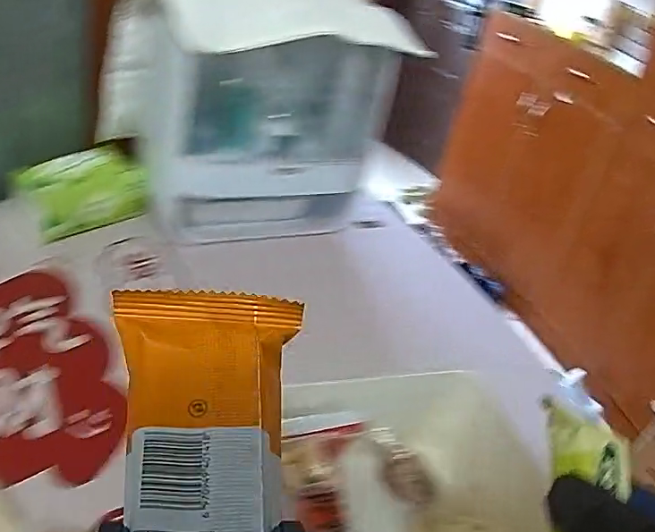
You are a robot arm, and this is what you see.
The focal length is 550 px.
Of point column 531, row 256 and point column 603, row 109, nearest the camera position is point column 603, row 109.
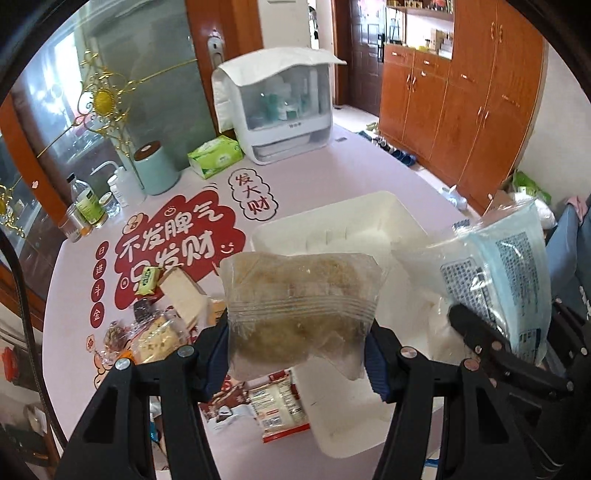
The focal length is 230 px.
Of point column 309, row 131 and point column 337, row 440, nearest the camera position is point column 337, row 440.
